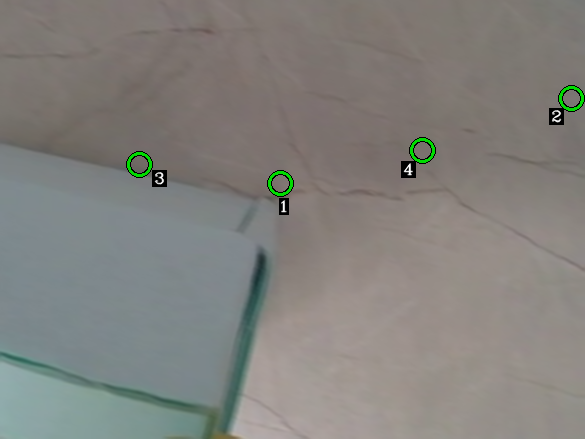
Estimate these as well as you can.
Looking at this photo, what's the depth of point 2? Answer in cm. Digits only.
20.1
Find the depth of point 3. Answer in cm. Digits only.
21.1
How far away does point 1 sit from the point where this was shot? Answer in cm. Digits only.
20.8
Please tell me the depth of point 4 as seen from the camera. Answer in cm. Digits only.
20.5
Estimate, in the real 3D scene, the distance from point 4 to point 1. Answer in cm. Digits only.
4.1
